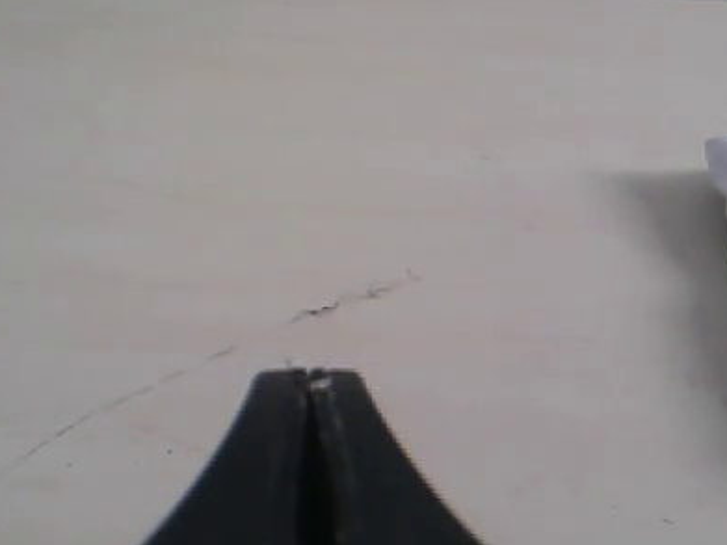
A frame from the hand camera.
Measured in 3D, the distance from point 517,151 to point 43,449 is 28.6 centimetres.
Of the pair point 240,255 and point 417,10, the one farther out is point 417,10.
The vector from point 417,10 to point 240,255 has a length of 29.0 centimetres.
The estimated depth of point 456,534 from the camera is 8.2 centimetres.
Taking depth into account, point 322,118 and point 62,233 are 16.3 centimetres apart.
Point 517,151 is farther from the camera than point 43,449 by 17.0 centimetres.
